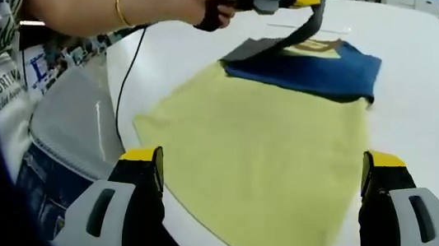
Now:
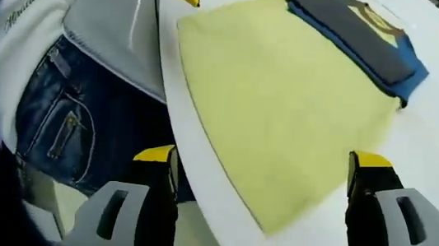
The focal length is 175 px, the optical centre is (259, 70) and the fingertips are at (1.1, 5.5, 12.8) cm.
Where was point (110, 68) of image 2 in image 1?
[86, 176]
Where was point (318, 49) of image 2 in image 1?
[269, 96]
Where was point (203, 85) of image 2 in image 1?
[174, 172]
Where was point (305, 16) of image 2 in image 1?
[244, 73]
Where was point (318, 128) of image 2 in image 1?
[294, 165]
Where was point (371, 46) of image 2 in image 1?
[314, 70]
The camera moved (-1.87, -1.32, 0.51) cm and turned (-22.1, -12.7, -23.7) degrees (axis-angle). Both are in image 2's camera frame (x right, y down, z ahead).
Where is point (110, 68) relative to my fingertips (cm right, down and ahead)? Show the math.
In image 1: (86, 176)
Lens distortion: too large to triangulate
Depth by eye: about 15.0 cm
Right of the camera: about -17.3 cm
Down from the camera: about -0.2 cm
Offset = (right, down, depth) - fingertips = (-17.3, -0.2, 15.0) - (1.1, 5.5, 12.8) = (-18.4, -5.7, 2.2) cm
Would closing now pinch that exact spot? no
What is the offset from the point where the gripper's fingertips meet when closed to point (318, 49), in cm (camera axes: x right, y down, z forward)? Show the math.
In image 1: (269, 96)
Lens distortion: too large to triangulate
Depth by eye: about 26.6 cm
Right of the camera: about 9.4 cm
Down from the camera: about -3.3 cm
Offset = (right, down, depth) - fingertips = (9.4, -3.3, 26.6) - (1.1, 5.5, 12.8) = (8.3, -8.8, 13.8) cm
Would closing now pinch that exact spot? no
